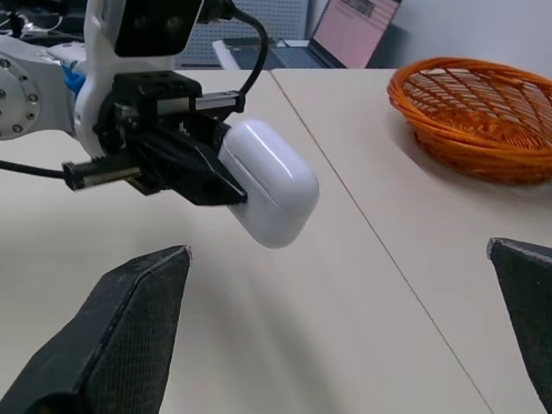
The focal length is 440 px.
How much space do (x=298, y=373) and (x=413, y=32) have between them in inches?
37.71

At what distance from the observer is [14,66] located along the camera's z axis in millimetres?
266

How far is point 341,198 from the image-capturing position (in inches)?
18.78

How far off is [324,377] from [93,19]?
0.262 metres

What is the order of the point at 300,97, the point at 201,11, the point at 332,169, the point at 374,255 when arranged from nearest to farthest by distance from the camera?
the point at 201,11 < the point at 374,255 < the point at 332,169 < the point at 300,97

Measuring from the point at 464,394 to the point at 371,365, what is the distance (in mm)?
71

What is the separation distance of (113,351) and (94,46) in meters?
0.203

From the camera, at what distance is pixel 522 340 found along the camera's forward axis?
8.6cm

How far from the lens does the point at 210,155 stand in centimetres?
20.0

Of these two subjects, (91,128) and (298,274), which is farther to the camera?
(298,274)

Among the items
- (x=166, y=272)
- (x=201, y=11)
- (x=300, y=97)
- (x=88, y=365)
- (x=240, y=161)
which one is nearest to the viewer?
(x=88, y=365)

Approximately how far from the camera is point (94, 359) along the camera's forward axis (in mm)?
62

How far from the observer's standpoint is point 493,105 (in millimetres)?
651

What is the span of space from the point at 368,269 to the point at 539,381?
1.041 ft

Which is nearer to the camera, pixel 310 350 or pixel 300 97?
pixel 310 350

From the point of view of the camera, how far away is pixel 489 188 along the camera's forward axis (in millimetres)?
517

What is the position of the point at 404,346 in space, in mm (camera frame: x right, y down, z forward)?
(101, 110, 329)

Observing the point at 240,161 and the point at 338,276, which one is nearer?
the point at 240,161

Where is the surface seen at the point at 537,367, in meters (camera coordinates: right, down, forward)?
(0.051, 0.032, 0.080)

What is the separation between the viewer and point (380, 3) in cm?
107.2

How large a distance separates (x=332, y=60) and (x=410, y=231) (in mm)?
885

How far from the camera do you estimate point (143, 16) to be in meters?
0.216

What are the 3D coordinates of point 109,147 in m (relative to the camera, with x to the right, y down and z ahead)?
(-0.090, -0.033, 0.242)
